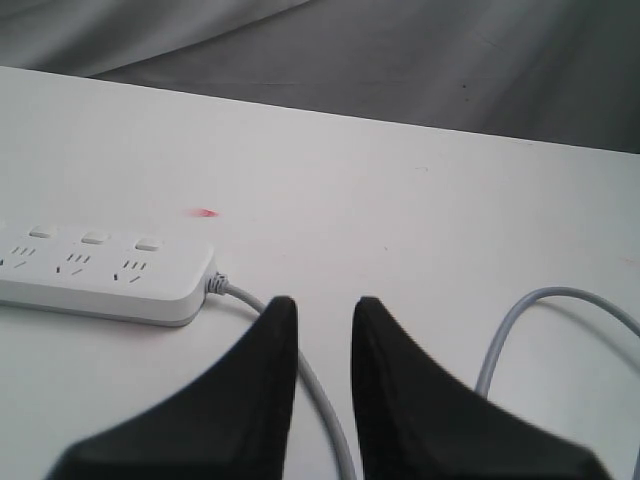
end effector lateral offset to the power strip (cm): left 13.2
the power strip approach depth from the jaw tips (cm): 21.4
